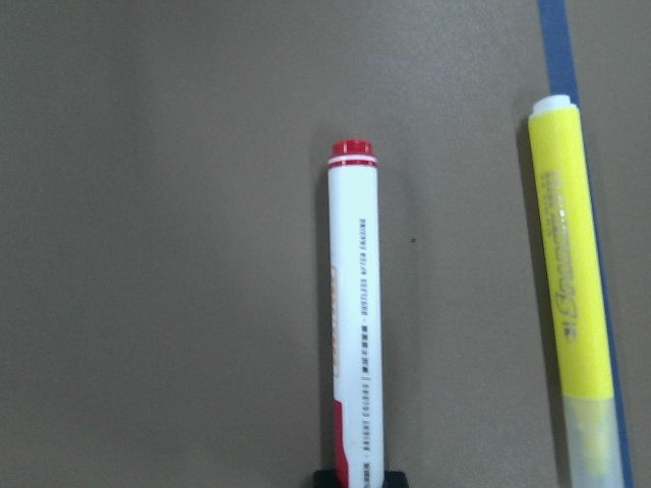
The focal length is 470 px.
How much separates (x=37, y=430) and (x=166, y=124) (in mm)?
111

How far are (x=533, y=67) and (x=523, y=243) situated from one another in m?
0.063

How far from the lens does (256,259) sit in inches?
6.34

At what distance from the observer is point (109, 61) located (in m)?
0.162

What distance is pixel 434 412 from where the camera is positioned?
6.36 inches

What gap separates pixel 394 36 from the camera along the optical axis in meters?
0.167

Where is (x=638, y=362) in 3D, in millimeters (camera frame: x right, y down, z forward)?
(110, 41, 165)

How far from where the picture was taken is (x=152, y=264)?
0.523 ft

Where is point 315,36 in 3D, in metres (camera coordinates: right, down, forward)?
(-0.003, -0.074, 0.166)

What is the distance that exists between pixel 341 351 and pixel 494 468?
0.234ft

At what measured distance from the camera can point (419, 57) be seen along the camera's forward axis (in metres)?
0.167

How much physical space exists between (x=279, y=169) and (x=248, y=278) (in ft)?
0.127

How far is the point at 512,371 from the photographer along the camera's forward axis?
16.3 centimetres

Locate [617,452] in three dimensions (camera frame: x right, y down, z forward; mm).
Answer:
(96, 68, 154)

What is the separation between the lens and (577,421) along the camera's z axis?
6.14 inches

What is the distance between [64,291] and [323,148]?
10.0 cm

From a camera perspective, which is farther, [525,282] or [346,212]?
[525,282]

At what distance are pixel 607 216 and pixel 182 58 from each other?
0.159 meters

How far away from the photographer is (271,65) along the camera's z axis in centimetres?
16.5

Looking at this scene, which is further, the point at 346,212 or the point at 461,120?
the point at 461,120
